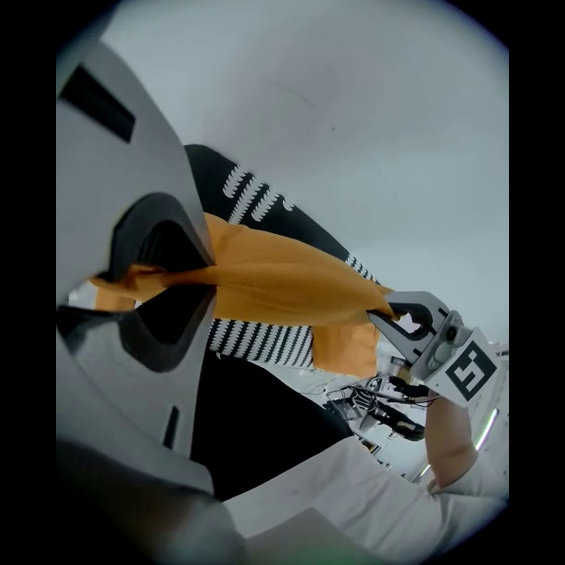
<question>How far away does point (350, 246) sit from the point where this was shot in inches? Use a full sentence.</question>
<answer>Point (350, 246) appears at a camera distance of 22.5 inches.</answer>
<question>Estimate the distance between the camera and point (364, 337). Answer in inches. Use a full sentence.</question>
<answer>Point (364, 337) has a depth from the camera of 25.9 inches.</answer>
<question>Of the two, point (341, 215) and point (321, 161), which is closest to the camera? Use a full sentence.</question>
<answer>Weighing point (341, 215) against point (321, 161) for camera distance, the nearer is point (321, 161).</answer>
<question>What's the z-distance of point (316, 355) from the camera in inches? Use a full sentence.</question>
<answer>The camera's distance to point (316, 355) comes out to 31.2 inches.</answer>
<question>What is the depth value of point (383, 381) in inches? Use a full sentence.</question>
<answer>Point (383, 381) lies at roughly 89.8 inches from the camera.</answer>
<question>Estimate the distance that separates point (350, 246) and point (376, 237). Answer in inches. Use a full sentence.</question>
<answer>Point (376, 237) lies at a distance from point (350, 246) of about 5.0 inches.</answer>
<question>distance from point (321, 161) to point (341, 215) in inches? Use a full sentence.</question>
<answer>Going straight from point (321, 161) to point (341, 215) covers 8.0 inches.</answer>
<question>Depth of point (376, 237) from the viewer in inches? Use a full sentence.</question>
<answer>Seen from the camera, point (376, 237) lies at a depth of 18.2 inches.</answer>
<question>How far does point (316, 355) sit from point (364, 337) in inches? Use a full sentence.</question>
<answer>The 3D distance between point (364, 337) and point (316, 355) comes to 12.0 inches.</answer>
